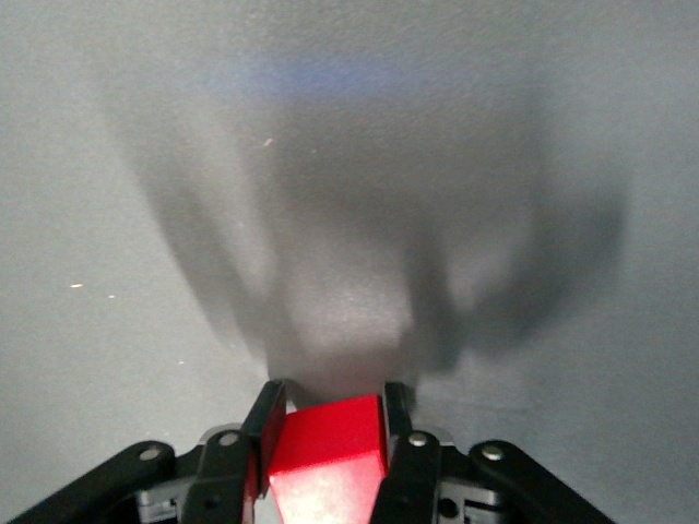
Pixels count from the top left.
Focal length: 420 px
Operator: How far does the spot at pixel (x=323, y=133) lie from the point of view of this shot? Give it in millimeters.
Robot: 116 millimeters
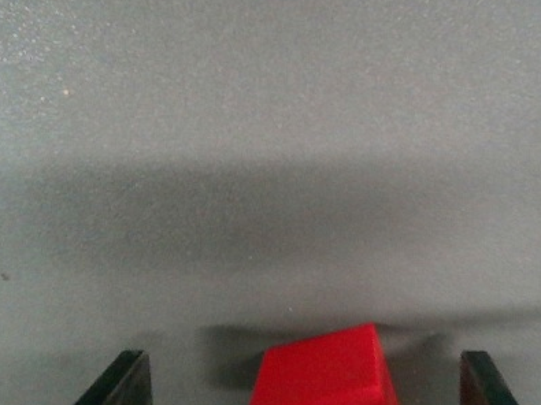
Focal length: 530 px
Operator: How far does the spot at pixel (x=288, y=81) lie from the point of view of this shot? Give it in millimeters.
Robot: 143 millimeters
